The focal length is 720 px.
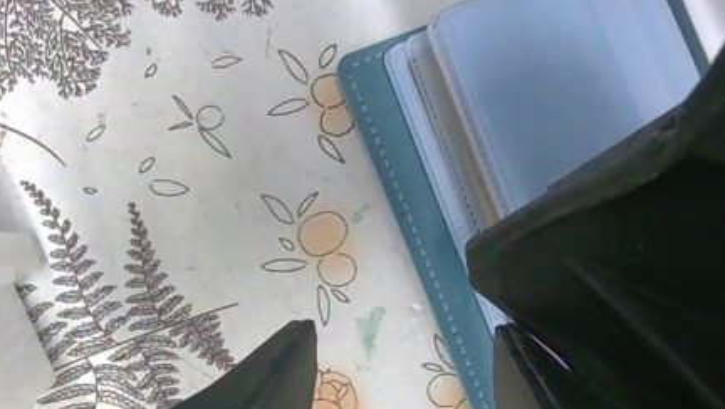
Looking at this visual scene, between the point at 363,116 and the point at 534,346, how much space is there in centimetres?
8.4

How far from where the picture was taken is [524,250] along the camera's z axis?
12.2cm

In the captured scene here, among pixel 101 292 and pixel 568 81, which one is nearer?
pixel 568 81

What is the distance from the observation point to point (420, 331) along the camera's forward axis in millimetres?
183

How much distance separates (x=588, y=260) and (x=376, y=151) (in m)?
0.09

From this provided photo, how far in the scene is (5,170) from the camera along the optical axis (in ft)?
0.63

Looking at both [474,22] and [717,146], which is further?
[474,22]

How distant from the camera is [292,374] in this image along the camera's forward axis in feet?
0.40

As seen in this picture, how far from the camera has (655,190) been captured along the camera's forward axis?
9.0 centimetres

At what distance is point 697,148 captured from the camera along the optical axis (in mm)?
74

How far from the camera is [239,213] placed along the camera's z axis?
0.616 ft

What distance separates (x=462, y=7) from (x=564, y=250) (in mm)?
74

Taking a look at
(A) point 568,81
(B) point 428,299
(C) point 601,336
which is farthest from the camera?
(B) point 428,299

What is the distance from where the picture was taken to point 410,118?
0.18 metres

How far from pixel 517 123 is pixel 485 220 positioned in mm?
24

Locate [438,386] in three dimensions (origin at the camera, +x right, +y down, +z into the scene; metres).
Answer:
(0.020, 0.047, 0.181)

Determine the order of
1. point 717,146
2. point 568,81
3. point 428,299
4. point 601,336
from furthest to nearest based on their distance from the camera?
1. point 428,299
2. point 568,81
3. point 601,336
4. point 717,146

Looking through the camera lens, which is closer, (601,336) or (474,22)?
(601,336)

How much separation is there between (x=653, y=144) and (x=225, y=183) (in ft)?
0.42

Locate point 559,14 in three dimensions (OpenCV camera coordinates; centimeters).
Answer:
(4.5, -4.3, 16.3)

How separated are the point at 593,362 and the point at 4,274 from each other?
0.419 feet

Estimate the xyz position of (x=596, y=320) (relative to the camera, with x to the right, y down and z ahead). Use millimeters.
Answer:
(38, 19, 114)

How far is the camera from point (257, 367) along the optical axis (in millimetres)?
114
